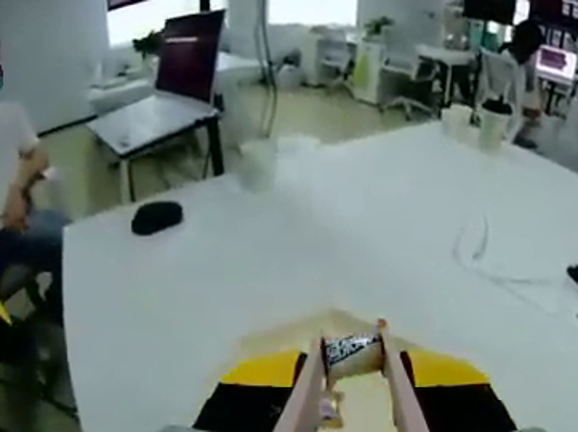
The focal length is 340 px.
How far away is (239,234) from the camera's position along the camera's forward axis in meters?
0.555

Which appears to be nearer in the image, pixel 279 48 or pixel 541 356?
pixel 541 356

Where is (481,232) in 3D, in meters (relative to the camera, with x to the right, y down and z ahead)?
(0.331, 0.033, 0.522)

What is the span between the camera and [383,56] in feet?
11.054

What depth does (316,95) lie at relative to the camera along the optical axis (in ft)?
13.939

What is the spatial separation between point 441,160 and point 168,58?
0.798 m

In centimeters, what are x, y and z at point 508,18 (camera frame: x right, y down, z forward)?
(225.2, -213.3, 260.0)

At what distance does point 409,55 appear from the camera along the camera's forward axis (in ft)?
10.713

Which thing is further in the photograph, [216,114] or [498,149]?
[498,149]

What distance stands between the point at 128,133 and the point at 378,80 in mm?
3404

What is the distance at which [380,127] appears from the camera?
3.208 m

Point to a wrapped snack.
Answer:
(351, 354)

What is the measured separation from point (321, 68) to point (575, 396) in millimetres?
4687

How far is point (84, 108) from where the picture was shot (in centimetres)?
367.2

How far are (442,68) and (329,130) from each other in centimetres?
154.6

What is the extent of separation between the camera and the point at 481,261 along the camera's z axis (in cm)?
46.1

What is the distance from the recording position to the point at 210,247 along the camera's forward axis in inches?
20.88

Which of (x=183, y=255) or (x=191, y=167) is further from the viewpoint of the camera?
(x=191, y=167)

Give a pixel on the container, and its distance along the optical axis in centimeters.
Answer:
(290, 332), 36.3 centimeters
